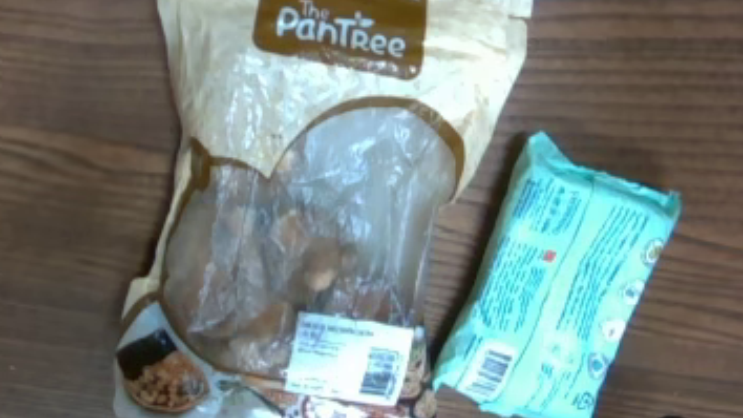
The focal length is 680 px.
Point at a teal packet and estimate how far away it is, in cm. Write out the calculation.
Position in the image: (586, 223)
Opposite edges: (500, 415), (604, 174)
Apparent size = √((604 - 500)² + (415 - 174)²) = 262 px
Real size ≈ 11.7 cm
Distance from the camera = focal length · real size / apparent size = 680 · 11.7 / 262 = 30.4 cm
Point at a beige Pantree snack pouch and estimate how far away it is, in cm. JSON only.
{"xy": [347, 40], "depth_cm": 28.0}
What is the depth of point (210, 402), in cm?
30.5
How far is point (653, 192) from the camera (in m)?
0.295
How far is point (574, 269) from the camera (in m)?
0.298
